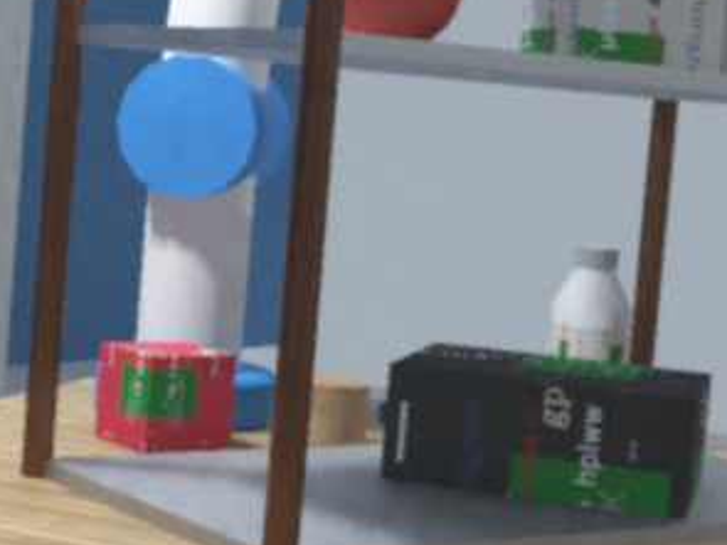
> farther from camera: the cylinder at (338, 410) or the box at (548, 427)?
the cylinder
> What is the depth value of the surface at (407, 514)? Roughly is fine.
99 centimeters
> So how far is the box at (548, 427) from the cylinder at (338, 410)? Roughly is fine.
20 centimeters
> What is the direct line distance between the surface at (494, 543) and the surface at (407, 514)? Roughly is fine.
6 centimeters
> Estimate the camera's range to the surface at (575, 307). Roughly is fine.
134 centimeters
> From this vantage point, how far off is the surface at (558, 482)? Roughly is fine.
106 centimeters
